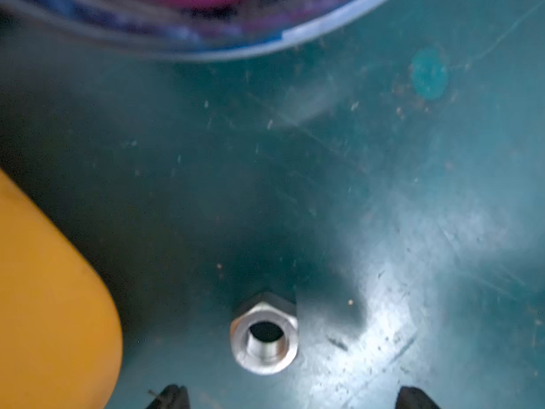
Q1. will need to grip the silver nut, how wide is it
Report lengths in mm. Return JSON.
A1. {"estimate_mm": 23}

